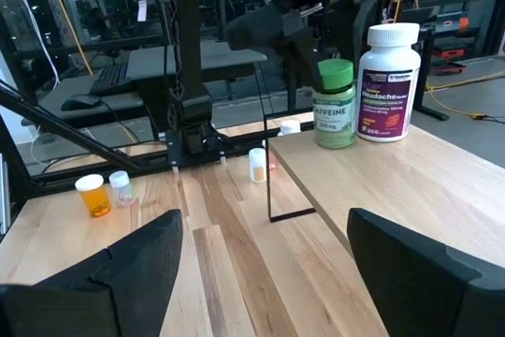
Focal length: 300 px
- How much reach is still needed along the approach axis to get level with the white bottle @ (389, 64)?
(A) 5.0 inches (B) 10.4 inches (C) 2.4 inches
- (B) 10.4 inches
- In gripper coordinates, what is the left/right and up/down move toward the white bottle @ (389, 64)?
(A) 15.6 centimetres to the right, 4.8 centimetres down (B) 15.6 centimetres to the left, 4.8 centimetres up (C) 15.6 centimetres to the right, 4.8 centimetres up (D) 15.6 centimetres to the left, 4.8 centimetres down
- (C) 15.6 centimetres to the right, 4.8 centimetres up
